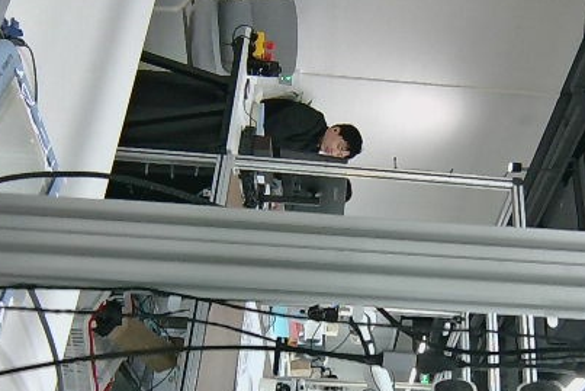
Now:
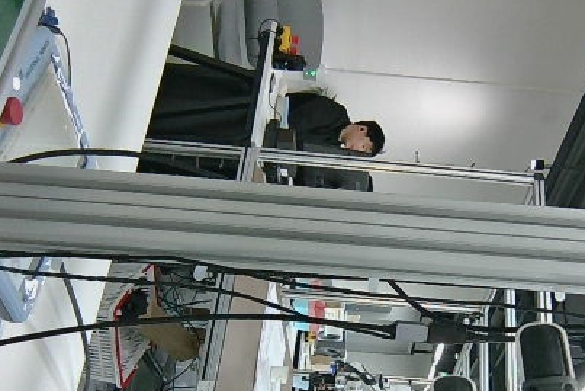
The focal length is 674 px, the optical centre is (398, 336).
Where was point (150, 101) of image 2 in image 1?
[121, 112]
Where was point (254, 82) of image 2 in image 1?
[229, 88]
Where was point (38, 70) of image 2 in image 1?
[1, 86]
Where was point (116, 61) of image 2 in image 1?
[86, 72]
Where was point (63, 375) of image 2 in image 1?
out of view
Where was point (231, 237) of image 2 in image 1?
[207, 266]
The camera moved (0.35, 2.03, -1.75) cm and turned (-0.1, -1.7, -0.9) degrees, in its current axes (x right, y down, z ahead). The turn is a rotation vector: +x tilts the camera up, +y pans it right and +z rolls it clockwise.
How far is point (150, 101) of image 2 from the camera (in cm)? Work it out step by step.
Match in image 1: (121, 112)
Lens distortion: small
With the camera's turn undone = (121, 112) rotated by (0.1, 1.7, 0.9) degrees = (147, 109)
Parallax in y = 109 - 101 = 8 px, too small to triangulate
Depth by eye ~ 140.1 cm
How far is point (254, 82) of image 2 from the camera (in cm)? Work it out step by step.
Match in image 1: (229, 88)
Lens distortion: small
With the camera's turn undone = (229, 88) rotated by (0.1, 1.7, 0.9) degrees = (254, 86)
Parallax in y = 86 - 82 = 4 px, too small to triangulate
Depth by eye ~ 274.4 cm
